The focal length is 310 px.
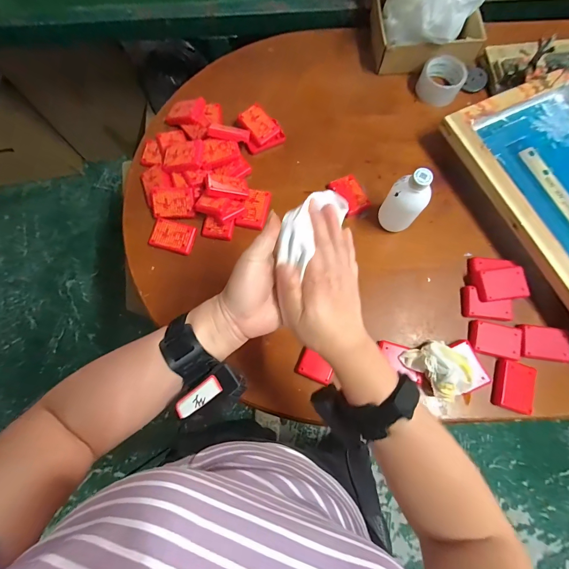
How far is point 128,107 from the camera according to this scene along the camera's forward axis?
4.404ft

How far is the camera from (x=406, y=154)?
2.135 ft

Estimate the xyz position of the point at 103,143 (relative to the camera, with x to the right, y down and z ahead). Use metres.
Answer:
(-0.857, -0.669, 1.483)

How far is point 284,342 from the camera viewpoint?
549mm

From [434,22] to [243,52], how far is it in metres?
0.408

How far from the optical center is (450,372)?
0.489 m

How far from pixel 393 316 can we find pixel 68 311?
136.3cm

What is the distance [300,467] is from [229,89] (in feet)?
2.447

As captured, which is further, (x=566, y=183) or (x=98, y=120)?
(x=98, y=120)

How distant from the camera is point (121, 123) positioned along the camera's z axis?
1.405 meters

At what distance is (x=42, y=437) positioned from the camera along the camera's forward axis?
9.70 inches

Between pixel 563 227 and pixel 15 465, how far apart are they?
790 mm

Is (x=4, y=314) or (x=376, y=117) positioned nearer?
(x=376, y=117)

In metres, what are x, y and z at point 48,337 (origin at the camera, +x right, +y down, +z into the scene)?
(-0.997, 0.225, 1.326)

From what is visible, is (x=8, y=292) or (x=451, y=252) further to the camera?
(x=8, y=292)

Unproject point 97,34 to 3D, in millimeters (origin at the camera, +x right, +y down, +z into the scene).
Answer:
(-639, -854, 1071)

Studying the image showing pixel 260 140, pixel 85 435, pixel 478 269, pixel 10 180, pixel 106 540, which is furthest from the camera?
pixel 10 180

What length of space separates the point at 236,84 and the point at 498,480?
1.539 meters

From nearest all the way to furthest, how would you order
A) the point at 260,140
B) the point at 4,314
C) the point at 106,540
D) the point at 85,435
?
the point at 106,540, the point at 85,435, the point at 260,140, the point at 4,314

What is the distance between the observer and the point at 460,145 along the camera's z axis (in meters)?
0.599

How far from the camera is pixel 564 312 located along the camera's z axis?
0.546 metres

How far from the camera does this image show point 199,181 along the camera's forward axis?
24.33 inches

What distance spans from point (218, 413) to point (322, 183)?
37.25 inches
